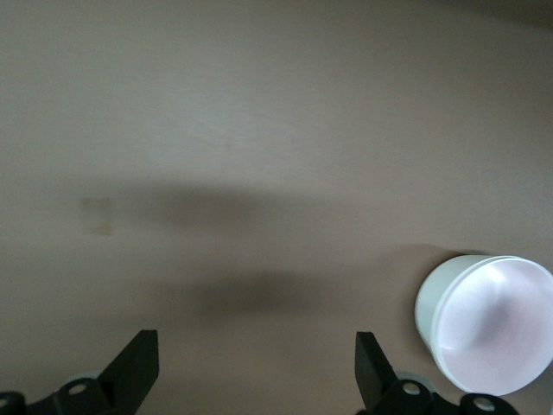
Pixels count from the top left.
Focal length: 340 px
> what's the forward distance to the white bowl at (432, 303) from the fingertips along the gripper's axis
Roughly 109 millimetres.
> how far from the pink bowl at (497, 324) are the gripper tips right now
approx 269 millimetres
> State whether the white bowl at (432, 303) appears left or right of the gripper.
My answer: right.
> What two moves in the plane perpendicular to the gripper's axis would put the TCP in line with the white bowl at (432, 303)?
Move 137 millimetres to the right and 23 millimetres down.
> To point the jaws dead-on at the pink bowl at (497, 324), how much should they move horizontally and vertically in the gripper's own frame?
Aligning the claw with the pink bowl at (497, 324) in the gripper frame takes 217 millimetres to the right and 58 millimetres down.
